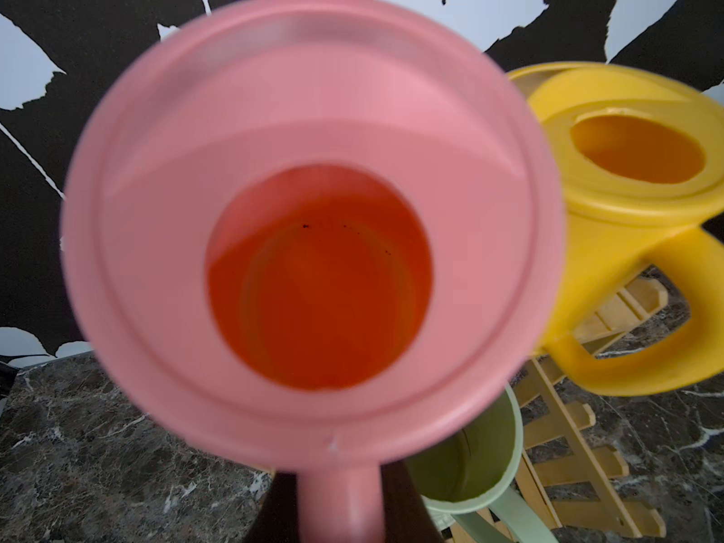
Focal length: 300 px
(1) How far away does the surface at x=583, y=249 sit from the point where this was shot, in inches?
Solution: About 4.5in
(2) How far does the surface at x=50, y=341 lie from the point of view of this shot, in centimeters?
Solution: About 46.8cm
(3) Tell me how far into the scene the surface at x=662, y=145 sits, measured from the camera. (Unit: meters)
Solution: About 0.118m
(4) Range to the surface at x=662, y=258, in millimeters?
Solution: About 109mm
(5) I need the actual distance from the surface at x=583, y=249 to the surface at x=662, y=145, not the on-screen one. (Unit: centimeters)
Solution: About 4.8cm
